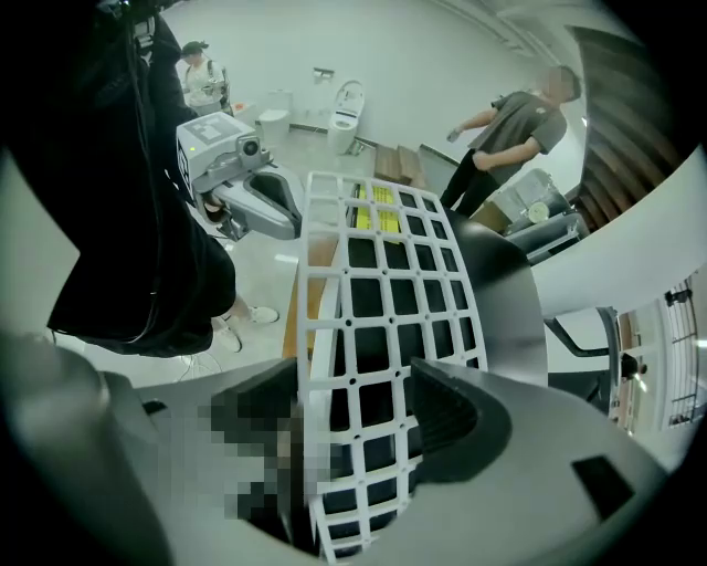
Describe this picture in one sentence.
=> A fisheye view from a gripper shows its jaws around a white grid-like panel in a bright room, with people standing around and toilets near the far wall.
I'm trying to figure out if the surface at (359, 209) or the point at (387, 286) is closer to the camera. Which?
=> The point at (387, 286).
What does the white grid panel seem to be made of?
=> It looks like it is made of plastic.
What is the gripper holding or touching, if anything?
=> A white grid-like panel
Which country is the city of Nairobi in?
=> Kenya
